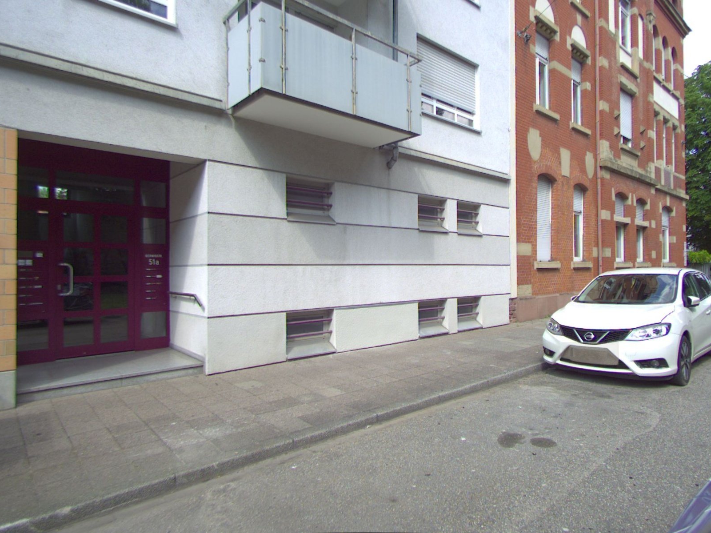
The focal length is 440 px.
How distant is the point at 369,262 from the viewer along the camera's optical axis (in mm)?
7849

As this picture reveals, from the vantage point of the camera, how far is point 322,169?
282 inches

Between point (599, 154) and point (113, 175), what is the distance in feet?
46.3

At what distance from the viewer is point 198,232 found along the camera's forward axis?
20.6ft

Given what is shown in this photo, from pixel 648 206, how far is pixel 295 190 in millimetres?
16118

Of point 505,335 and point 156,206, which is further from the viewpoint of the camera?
point 505,335

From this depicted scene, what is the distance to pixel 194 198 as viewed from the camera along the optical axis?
6359mm

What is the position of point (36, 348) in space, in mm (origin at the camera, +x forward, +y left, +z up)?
(6089, 4291, -1060)

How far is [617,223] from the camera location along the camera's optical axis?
602 inches

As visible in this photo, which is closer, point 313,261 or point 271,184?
point 271,184

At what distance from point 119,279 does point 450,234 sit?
6.20 m

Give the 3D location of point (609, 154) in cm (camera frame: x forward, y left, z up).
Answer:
(1436, -844, 357)

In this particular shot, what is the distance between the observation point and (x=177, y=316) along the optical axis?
6948 mm

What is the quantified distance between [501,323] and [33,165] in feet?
30.8

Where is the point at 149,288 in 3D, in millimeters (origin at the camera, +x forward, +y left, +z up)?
(7006, 3216, -335)

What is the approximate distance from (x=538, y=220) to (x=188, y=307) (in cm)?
953

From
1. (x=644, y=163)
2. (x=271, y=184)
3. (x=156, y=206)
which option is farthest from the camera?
(x=644, y=163)

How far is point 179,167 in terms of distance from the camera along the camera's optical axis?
6858 millimetres

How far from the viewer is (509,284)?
1079 centimetres

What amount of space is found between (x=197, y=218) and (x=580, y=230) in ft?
40.8

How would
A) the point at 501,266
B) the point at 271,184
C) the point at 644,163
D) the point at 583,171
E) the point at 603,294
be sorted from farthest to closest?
1. the point at 644,163
2. the point at 583,171
3. the point at 501,266
4. the point at 603,294
5. the point at 271,184

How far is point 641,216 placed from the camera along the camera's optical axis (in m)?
16.9

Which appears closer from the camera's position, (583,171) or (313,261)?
(313,261)
